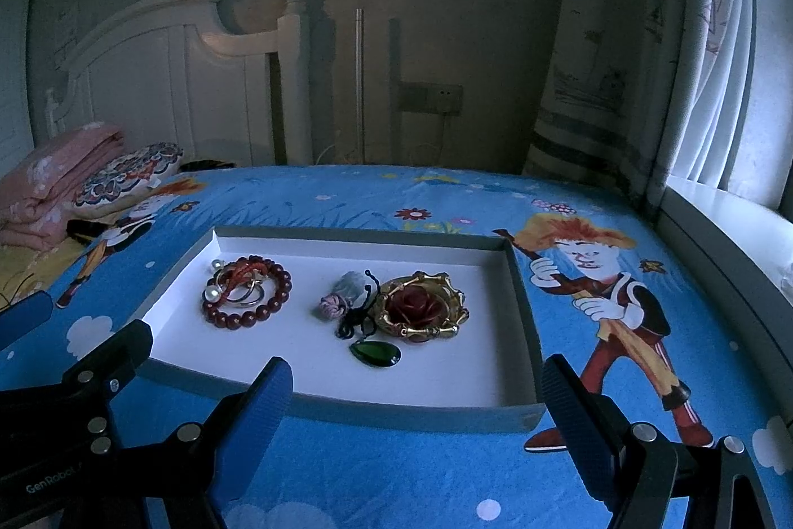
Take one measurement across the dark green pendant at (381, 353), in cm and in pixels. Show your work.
Physical span ≈ 3.3 cm
Endpoints: (352, 351), (400, 355)
Span in pixels = √((400 - 352)² + (355 - 351)²) = 48 px
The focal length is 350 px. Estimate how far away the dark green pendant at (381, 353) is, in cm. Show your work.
Distance = focal length · physical span / span in pixels = 350 · 3.3 / 48 = 24.1 cm
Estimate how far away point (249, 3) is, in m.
0.718
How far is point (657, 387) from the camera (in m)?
0.205
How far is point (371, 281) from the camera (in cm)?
29.3
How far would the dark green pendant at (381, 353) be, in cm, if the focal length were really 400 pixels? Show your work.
Distance = focal length · physical span / span in pixels = 400 · 3.3 / 48 = 27.5 cm
